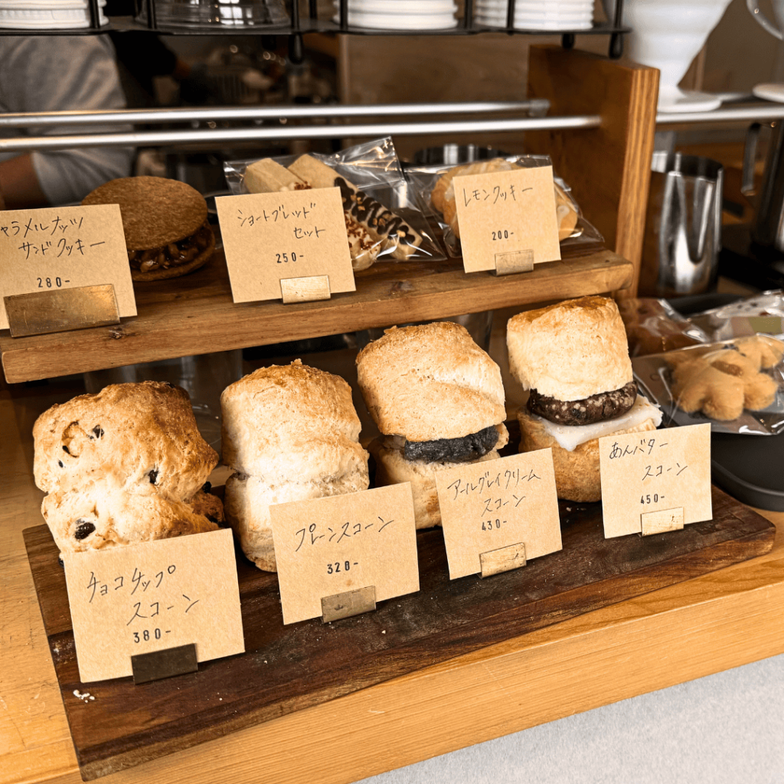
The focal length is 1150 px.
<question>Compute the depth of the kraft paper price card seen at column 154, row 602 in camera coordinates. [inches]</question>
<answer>19.0 in or so.</answer>
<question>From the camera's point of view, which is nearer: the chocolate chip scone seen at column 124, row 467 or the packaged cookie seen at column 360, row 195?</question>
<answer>It's the chocolate chip scone.</answer>
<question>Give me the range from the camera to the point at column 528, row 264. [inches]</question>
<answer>That's 23.6 in.</answer>
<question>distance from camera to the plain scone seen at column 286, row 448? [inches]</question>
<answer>It's roughly 20.4 in from the lens.</answer>
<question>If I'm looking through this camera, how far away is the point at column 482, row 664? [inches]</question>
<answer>Estimated at 19.7 in.</answer>
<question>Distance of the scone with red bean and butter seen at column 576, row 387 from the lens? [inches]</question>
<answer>That's 22.4 in.</answer>
